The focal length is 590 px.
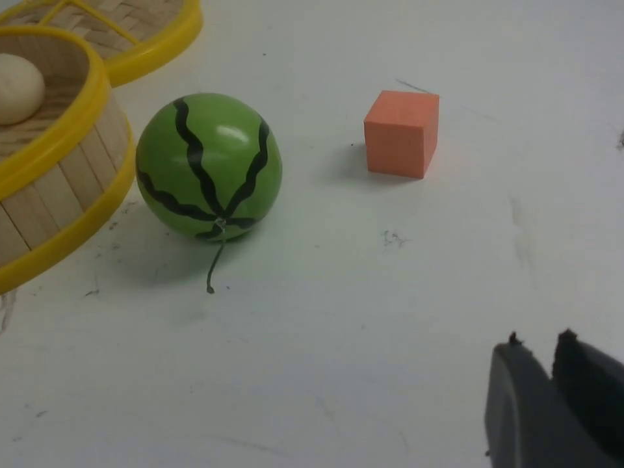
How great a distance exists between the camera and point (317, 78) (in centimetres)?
43.8

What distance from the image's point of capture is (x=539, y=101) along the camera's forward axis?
37.0 centimetres

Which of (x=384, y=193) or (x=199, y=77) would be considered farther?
(x=199, y=77)

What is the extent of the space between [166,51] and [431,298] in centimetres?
34.0

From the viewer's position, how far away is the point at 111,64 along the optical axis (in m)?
0.473

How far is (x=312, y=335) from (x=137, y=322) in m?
0.088

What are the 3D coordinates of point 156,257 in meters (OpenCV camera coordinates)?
(-0.084, 0.013, 0.318)

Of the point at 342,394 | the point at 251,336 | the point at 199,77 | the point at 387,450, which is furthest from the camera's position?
the point at 199,77

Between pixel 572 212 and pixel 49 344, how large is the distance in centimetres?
26.4

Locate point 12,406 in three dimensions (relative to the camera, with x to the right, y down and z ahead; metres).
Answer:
(-0.133, 0.076, 0.260)

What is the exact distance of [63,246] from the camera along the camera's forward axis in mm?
326

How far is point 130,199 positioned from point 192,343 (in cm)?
12.9

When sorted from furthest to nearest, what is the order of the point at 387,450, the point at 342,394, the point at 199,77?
the point at 199,77, the point at 342,394, the point at 387,450

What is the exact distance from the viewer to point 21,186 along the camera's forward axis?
0.963 ft

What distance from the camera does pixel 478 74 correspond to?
0.406 meters

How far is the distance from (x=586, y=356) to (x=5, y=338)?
0.906 ft

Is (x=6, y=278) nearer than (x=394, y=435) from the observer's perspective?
No

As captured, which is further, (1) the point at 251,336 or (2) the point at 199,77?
(2) the point at 199,77

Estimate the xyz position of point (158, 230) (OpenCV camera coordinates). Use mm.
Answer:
(-88, -2, 335)

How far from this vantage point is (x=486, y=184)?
0.320 meters

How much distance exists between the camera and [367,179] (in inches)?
13.38

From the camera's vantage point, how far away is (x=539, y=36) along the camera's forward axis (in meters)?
0.432

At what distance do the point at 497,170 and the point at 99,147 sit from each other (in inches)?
8.76
